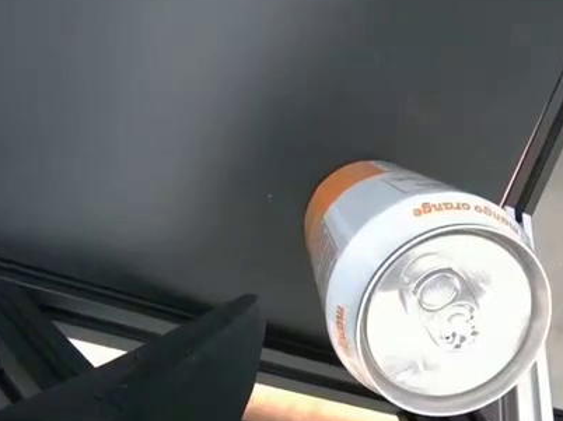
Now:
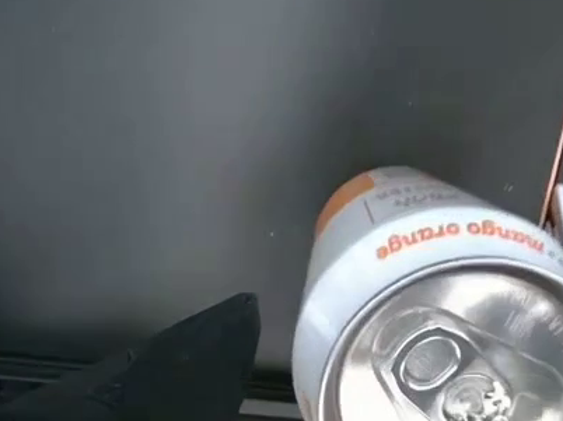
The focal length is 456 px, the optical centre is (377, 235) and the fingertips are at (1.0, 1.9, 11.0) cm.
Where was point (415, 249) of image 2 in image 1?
[441, 214]
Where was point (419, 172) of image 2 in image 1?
[413, 171]
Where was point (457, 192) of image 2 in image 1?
[454, 187]
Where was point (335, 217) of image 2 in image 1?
[351, 190]
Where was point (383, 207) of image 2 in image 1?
[407, 185]
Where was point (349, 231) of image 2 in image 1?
[381, 197]
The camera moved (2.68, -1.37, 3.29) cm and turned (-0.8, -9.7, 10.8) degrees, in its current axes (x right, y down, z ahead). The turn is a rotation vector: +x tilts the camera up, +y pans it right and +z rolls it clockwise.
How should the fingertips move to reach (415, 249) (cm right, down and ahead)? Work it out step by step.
In image 1: (441, 214)
Lens distortion: small
Without the rotation = (441, 214) rotated by (0.8, 9.7, -10.8) degrees = (516, 187)
Disparity in x = 516 - 415 = 101 px
Pixels from centre = 516 - 377 = 139 px
Depth = (focal length * move right - pixels from centre * move ahead) / disparity = (456 * 2.68 - 139 * 3.29) / 101 = (1222.08 - 457.31) / 101 = 764.77 / 101 = 7.6 cm
Right of the camera = (x - centre x) * depth / focal length = (415 - 377) * 7.6 / 456 = 0.6 cm
Down from the camera = (y - centre y) * depth / focal length = (249 - 235) * 7.6 / 456 = 0.2 cm
From the fingertips = (right, down, depth) - fingertips = (0.6, 0.2, 7.6) - (1.0, 1.9, 11.0) = (-0.4, -1.7, -3.4) cm
Would closing now pinch that exact spot? no
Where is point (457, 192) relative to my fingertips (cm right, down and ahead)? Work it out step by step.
In image 1: (454, 187)
Lens distortion: small
Without the rotation = (454, 187) rotated by (0.8, 9.7, -10.8) degrees = (525, 157)
Disparity in x = 525 - 457 = 68 px
Pixels from centre = 525 - 377 = 148 px
Depth = (focal length * move right - pixels from centre * move ahead) / disparity = (456 * 2.68 - 148 * 3.29) / 68 = (1222.08 - 486.92) / 68 = 735.16 / 68 = 10.8 cm
Right of the camera = (x - centre x) * depth / focal length = (457 - 377) * 10.8 / 456 = 1.9 cm
Down from the camera = (y - centre y) * depth / focal length = (192 - 235) * 10.8 / 456 = -1.0 cm
From the fingertips = (right, down, depth) - fingertips = (1.9, -1.0, 10.8) - (1.0, 1.9, 11.0) = (0.9, -2.9, -0.2) cm
Would closing now pinch that exact spot? no
